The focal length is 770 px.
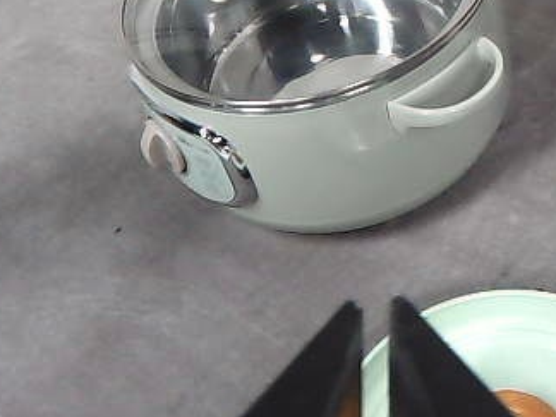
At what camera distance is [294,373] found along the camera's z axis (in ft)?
0.29

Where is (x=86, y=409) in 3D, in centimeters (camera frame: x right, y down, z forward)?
(-11.3, 11.9, 49.9)

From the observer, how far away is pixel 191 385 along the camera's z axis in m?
0.49

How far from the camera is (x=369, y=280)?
0.49 meters

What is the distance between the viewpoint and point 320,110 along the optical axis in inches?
16.28

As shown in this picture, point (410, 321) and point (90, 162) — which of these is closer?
point (410, 321)

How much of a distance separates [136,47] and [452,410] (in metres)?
0.44

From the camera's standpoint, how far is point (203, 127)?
0.45 m

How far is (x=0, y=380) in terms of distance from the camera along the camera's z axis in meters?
0.53

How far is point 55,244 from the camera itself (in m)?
0.59

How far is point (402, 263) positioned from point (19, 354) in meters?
0.25

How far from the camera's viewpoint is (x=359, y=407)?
0.10 m

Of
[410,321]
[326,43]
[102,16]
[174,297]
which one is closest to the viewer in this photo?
[410,321]

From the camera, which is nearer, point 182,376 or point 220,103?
point 220,103

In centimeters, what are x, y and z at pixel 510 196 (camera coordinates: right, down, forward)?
(15.3, -0.7, 49.9)

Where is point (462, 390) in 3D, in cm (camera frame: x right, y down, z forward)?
(2.0, 1.9, 8.3)

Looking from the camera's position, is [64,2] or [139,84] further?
[64,2]

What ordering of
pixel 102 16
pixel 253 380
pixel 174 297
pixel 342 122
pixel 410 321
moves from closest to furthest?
pixel 410 321 → pixel 342 122 → pixel 253 380 → pixel 174 297 → pixel 102 16

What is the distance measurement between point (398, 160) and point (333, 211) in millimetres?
54

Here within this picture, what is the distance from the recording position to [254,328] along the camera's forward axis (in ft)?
1.64

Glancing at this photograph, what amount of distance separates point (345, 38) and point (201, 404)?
28.8 centimetres

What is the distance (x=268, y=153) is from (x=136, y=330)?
0.16m

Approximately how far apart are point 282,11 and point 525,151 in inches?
8.28
